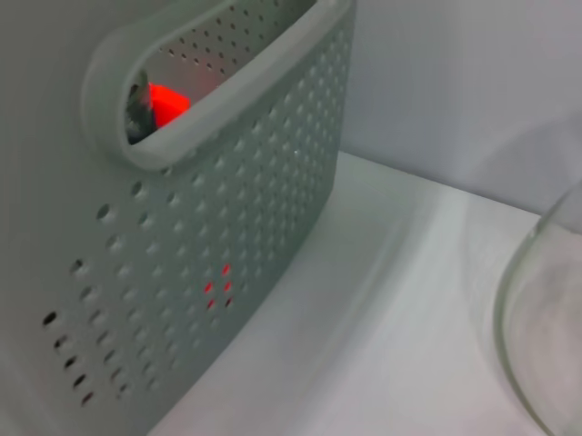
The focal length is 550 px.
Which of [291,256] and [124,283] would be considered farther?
[291,256]

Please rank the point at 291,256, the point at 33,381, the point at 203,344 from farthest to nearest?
the point at 291,256 → the point at 203,344 → the point at 33,381

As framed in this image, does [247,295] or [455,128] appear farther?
[455,128]

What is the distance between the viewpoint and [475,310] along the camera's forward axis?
0.825 feet

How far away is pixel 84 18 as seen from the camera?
100 millimetres

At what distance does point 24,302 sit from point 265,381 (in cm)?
12.5

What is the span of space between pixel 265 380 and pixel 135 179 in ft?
0.41

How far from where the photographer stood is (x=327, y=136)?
0.24 m

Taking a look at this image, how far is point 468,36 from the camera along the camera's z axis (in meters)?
0.26

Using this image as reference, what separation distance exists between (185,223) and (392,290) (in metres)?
0.13

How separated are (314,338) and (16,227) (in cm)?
15.4

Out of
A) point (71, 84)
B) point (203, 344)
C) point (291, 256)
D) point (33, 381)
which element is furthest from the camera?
point (291, 256)

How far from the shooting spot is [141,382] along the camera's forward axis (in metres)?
0.18

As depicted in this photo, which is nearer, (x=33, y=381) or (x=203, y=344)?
(x=33, y=381)

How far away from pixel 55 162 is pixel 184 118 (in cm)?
3.5

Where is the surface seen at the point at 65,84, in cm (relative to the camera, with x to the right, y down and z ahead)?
(-4.3, -2.5, 10.3)

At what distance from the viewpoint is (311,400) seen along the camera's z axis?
8.66 inches

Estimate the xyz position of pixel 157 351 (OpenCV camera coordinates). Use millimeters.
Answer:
(-45, 42, 181)

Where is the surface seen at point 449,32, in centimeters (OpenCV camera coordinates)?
(7.1, -8.8, 25.8)

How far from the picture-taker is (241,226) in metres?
0.19

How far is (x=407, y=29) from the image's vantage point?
267 mm

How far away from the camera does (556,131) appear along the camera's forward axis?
264 millimetres
